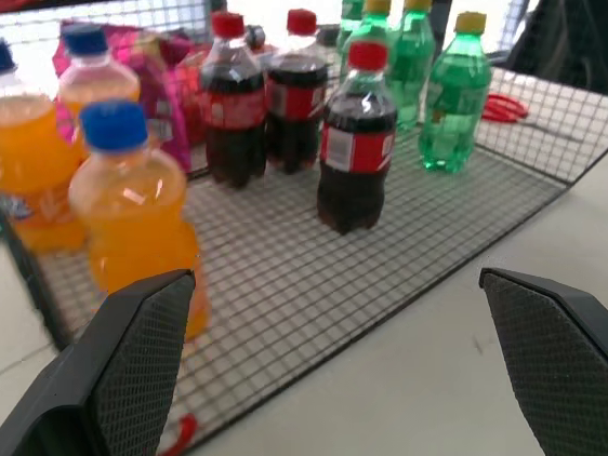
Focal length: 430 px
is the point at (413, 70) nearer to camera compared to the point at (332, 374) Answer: No
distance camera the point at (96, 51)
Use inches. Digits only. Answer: 12
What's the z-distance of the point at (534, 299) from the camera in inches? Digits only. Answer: 3
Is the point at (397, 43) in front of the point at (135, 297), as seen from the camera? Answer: No
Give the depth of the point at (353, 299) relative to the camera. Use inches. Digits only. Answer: 13
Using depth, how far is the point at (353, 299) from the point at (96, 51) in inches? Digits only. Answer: 10
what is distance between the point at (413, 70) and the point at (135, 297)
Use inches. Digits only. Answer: 19
